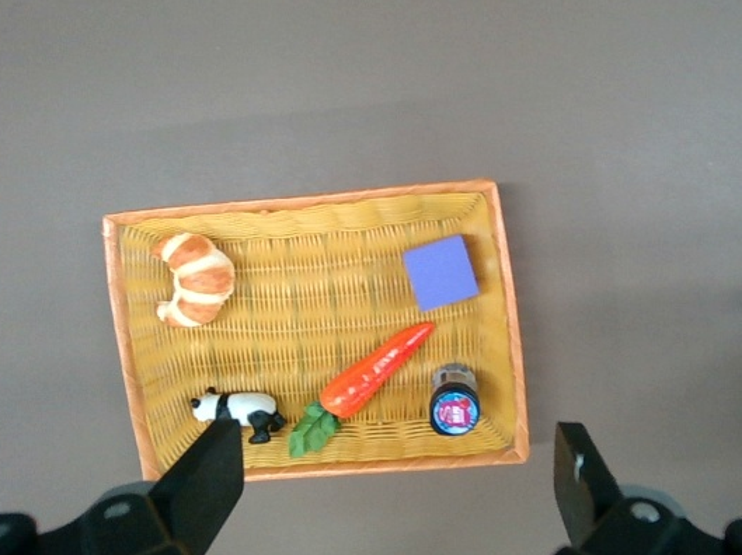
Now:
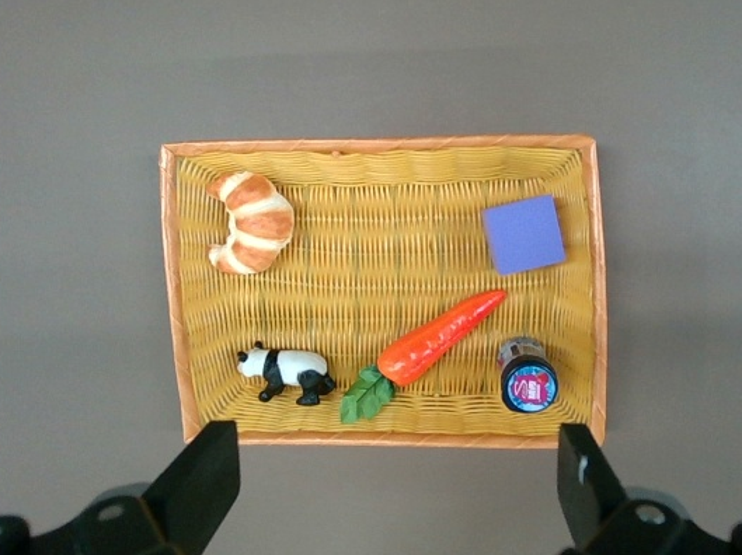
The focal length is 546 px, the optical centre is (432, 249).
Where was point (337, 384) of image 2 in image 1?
[287, 420]
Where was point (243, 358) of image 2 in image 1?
[196, 404]
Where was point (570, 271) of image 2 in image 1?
[486, 301]
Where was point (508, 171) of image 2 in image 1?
[426, 214]
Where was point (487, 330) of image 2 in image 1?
[420, 359]
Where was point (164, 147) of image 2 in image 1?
[106, 218]
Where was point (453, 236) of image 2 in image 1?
[382, 275]
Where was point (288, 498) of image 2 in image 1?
[251, 531]
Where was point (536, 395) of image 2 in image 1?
[460, 419]
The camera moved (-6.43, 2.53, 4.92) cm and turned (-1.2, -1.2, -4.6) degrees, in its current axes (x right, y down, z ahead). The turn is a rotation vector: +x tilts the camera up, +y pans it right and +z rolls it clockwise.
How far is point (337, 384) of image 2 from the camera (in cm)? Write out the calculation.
In image 1: (287, 420)
Lens distortion: small
With the camera's turn undone = (287, 420) rotated by (1.2, 1.2, 4.6) degrees = (287, 395)
Shift in x = 287 - 337 = -50 px
Pixels from centre = 287 - 432 = -145 px
Depth = (focal length * move right - pixels from centre * move ahead) / shift = (546 * (-6.43) - (-145) * 4.92) / (-50) = (-3510.78 - (-713.4)) / (-50) = -2797.38 / (-50) = 55.9 cm
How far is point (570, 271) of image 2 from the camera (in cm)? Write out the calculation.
In image 1: (486, 301)
Lens distortion: small
With the camera's turn undone = (486, 301) rotated by (1.2, 1.2, 4.6) degrees = (494, 294)
Shift in x = 494 - 570 = -76 px
Pixels from centre = 494 - 432 = 62 px
Depth = (focal length * move right - pixels from centre * move ahead) / shift = (546 * (-6.43) - 62 * 4.92) / (-76) = (-3510.78 - 305.04) / (-76) = -3815.82 / (-76) = 50.2 cm
